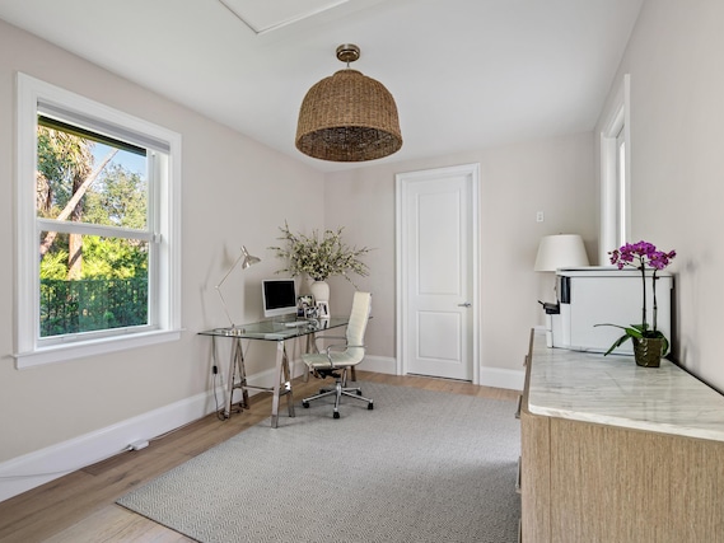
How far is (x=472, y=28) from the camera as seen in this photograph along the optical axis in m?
2.07

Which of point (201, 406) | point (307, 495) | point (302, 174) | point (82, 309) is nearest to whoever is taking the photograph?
point (307, 495)

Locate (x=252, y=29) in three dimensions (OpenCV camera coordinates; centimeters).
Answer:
(-58, -128, 206)

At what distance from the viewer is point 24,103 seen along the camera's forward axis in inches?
79.9

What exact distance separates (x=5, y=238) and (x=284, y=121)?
2064mm

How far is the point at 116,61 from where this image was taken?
2.34 m

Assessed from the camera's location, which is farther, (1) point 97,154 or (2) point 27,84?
(1) point 97,154

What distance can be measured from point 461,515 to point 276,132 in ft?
10.4

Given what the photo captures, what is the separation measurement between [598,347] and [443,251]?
8.75 feet

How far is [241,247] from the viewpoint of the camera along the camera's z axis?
11.6 feet

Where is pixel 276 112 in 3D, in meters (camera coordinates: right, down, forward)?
(-0.68, -1.26, 3.09)

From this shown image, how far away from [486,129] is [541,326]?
73.4 inches

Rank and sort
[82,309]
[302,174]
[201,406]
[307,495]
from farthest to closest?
1. [302,174]
2. [201,406]
3. [82,309]
4. [307,495]

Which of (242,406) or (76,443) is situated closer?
(76,443)

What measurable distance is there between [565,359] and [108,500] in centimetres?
227

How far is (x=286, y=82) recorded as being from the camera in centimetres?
261

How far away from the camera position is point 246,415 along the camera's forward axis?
3154mm

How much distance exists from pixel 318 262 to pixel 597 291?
281 cm

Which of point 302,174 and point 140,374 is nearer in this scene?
point 140,374

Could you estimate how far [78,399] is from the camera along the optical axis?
2.28 metres

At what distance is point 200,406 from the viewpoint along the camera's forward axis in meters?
3.08

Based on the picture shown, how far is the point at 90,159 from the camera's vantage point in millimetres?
2464

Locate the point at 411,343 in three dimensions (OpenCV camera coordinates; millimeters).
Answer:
(549, 809, 4412)
